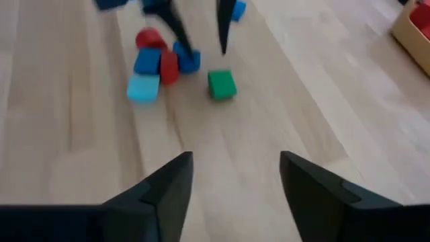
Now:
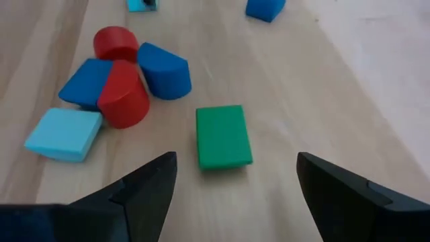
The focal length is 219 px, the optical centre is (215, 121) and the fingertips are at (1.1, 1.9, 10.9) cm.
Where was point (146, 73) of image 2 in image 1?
[177, 55]
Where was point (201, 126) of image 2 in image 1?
[212, 79]
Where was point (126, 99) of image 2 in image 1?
[173, 68]
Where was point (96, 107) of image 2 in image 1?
[156, 73]
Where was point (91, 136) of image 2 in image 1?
[158, 88]
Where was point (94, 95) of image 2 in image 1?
[153, 67]
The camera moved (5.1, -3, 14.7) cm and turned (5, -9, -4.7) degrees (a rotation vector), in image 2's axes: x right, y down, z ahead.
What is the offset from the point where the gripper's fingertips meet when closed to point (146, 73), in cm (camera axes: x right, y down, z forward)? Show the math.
Same point in image 1: (177, 55)
Lens distortion: small
With the camera's turn undone = (177, 55) rotated by (-5, 9, 4.7) degrees = (217, 75)
Shift in x = 217 − 146 = 71 px
Pixels from centre = 217 − 215 = 2 px
Depth = (focal length × move right − pixels from centre × move ahead) / shift = (219 × 5.1 − 2 × 14.7) / 71 = (1116.9 − 29.4) / 71 = 1087.5 / 71 = 15.3 cm
Right of the camera = (x − centre x) × depth / focal length = (146 − 215) × 15.3 / 219 = -4.8 cm
Down from the camera = (y − centre y) × depth / focal length = (73 − 121) × 15.3 / 219 = -3.4 cm
Offset = (right, down, depth) − fingertips = (-4.8, -3.4, 15.3) − (1.1, 1.9, 10.9) = (-5.9, -5.3, 4.4) cm
If I closed now, would that point be between the fingertips? no
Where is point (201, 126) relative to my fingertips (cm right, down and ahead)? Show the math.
Same point in image 1: (212, 79)
Lens distortion: small
With the camera's turn undone = (212, 79) rotated by (-5, 9, 4.7) degrees = (249, 100)
Shift in x = 249 − 201 = 48 px
Pixels from centre = 249 − 215 = 34 px
Depth = (focal length × move right − pixels from centre × move ahead) / shift = (219 × 5.1 − 34 × 14.7) / 48 = (1116.9 − 499.8) / 48 = 617.1 / 48 = 12.9 cm
Right of the camera = (x − centre x) × depth / focal length = (201 − 215) × 12.9 / 219 = -0.8 cm
Down from the camera = (y − centre y) × depth / focal length = (126 − 121) × 12.9 / 219 = 0.3 cm
Offset = (right, down, depth) − fingertips = (-0.8, 0.3, 12.9) − (1.1, 1.9, 10.9) = (-1.9, -1.6, 2.0) cm
If I closed now, would that point be between the fingertips? no
